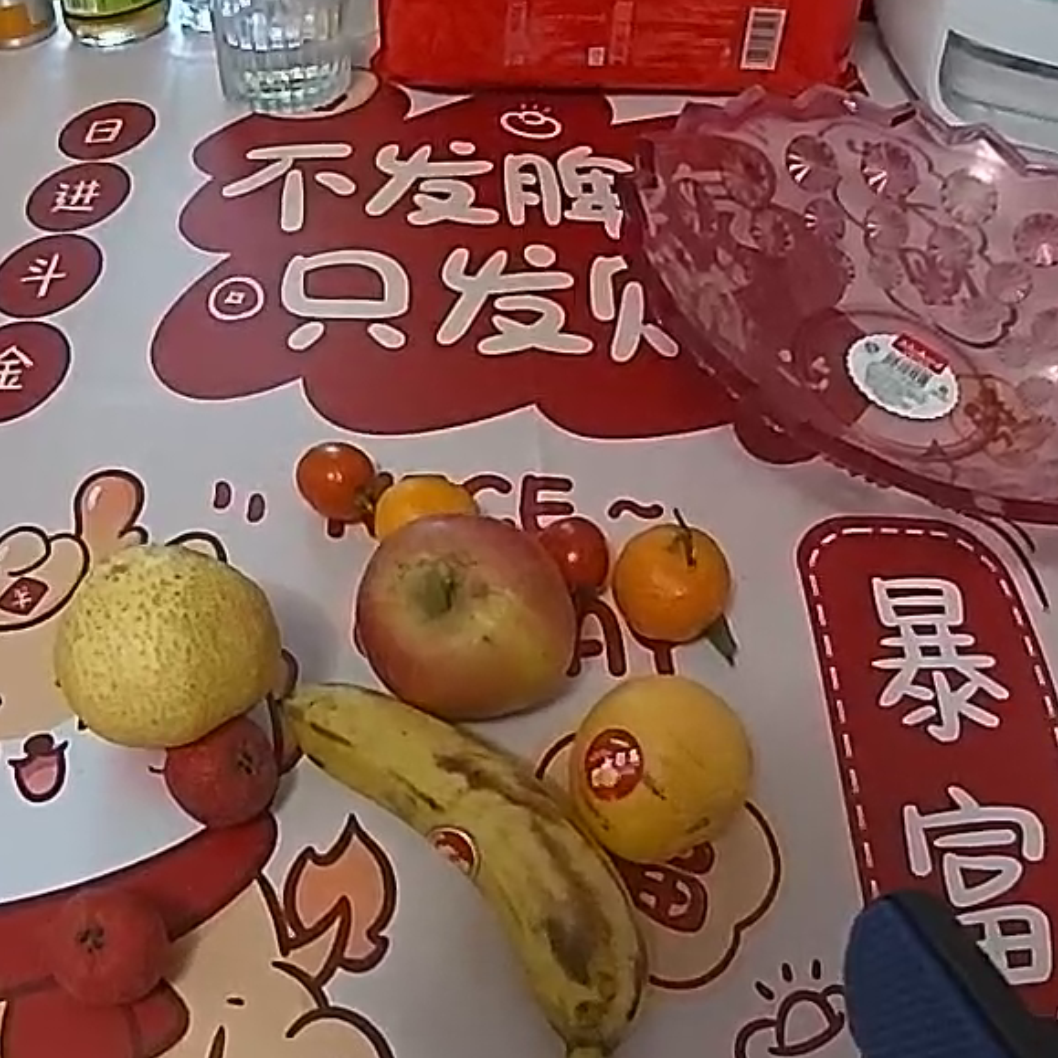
If a gripper meant to grasp the rightmost of the red apple located at column 465, row 605 or the yellow pear-like fruit located at column 170, row 638 in the image slipped onto the other one, which did it end up grasping? Answer: The yellow pear-like fruit.
If paper is unrolled rightward across the image from beyond both, which of the yellow pear-like fruit located at column 170, row 638 or the red apple located at column 465, row 605 vanishes under it first? Answer: The yellow pear-like fruit.
